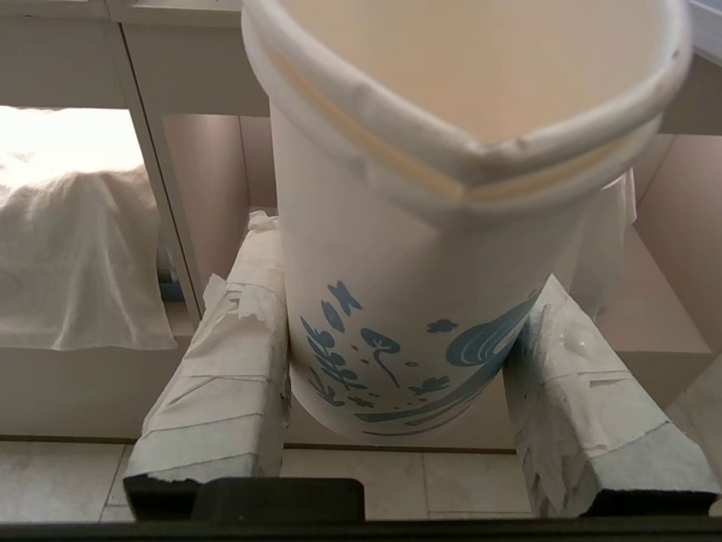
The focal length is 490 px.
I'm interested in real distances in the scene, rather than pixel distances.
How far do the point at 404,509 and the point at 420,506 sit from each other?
3.3 cm

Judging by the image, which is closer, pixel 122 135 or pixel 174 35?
pixel 174 35

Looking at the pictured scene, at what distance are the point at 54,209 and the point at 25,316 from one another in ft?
0.62

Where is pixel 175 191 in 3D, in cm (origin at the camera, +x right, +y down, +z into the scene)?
(-22.3, -9.6, 58.2)

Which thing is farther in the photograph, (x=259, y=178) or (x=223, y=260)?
(x=259, y=178)

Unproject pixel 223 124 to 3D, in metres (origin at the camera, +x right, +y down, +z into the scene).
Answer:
(-0.218, -0.232, 0.768)

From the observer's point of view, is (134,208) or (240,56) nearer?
(240,56)

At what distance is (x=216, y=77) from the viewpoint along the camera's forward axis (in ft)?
1.56

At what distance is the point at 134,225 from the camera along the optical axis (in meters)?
0.73

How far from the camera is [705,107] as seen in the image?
0.50 metres

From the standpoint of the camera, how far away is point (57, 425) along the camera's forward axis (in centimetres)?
98.9

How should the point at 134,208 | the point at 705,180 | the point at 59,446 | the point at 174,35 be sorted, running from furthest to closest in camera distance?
the point at 59,446 → the point at 705,180 → the point at 134,208 → the point at 174,35

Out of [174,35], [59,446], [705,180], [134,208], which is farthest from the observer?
[59,446]

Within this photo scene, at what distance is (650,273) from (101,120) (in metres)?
1.03

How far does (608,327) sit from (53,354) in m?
0.94

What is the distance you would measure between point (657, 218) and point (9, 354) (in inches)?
47.76

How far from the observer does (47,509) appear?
958mm

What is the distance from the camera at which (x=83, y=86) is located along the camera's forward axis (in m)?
0.48

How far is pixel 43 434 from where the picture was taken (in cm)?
102.3

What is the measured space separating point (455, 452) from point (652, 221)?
0.63 meters

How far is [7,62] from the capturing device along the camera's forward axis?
0.46 metres

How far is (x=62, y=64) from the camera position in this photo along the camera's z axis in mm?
464

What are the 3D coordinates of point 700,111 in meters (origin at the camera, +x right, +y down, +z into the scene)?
(0.348, -0.163, 0.506)
